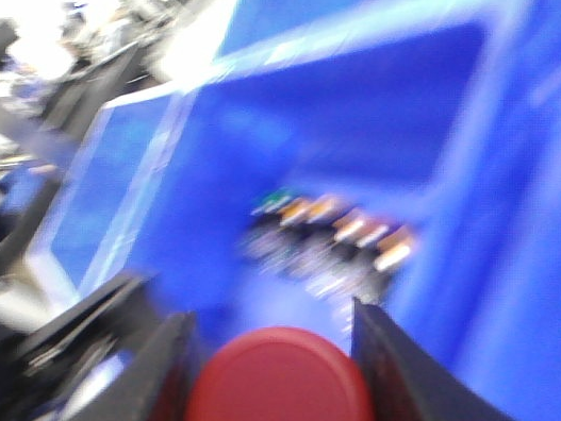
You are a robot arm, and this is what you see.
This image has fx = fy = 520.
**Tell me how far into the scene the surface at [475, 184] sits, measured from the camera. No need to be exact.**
9 in.

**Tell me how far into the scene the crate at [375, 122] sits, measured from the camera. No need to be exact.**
18 in.

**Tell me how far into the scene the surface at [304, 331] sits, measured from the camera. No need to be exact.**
4 in.

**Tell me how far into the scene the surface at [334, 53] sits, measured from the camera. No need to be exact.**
14 in.

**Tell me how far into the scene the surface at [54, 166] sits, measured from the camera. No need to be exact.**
39 in.

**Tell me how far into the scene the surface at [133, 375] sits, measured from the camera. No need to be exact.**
3 in.

